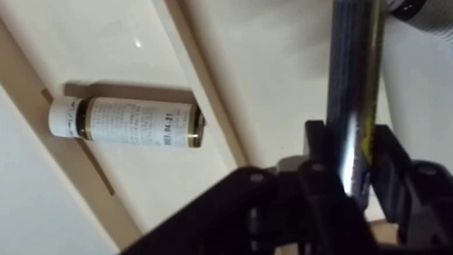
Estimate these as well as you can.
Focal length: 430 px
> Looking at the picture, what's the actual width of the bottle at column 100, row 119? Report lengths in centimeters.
2.3
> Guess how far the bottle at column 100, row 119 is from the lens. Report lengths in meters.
0.221
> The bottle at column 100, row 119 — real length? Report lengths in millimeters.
79
